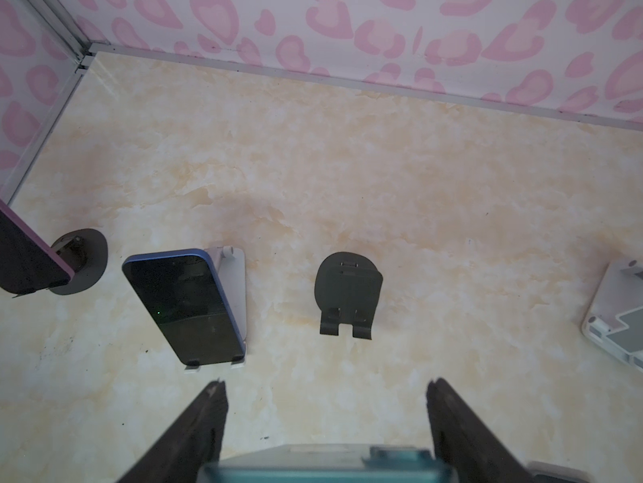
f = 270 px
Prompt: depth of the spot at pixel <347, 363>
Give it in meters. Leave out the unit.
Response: 0.317

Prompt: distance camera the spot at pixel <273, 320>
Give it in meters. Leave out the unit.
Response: 0.333

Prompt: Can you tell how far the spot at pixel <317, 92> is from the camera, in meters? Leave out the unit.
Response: 0.438

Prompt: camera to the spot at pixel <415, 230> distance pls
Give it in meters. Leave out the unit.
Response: 0.364

